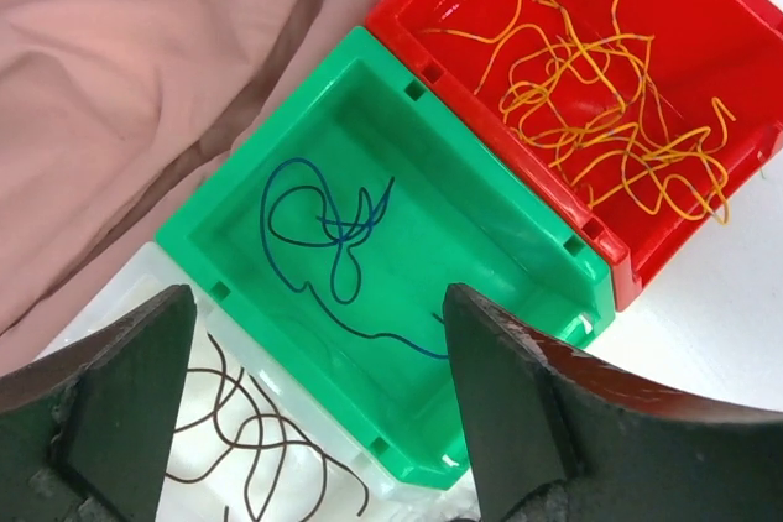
How far off are the gripper fingertips from the green plastic bin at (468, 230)?
=> Around 0.160 m
Along the approach direction, how far must the gripper still advance to reach the pink cloth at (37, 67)?
=> Around 0.151 m
What's the sideways correction so the jaws line up with the pink cloth?
=> Left: 0.141 m
